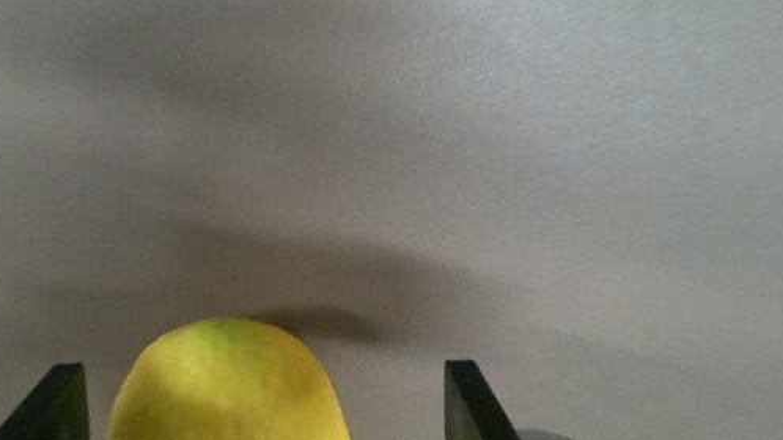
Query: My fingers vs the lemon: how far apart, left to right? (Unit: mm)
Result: 7 millimetres left
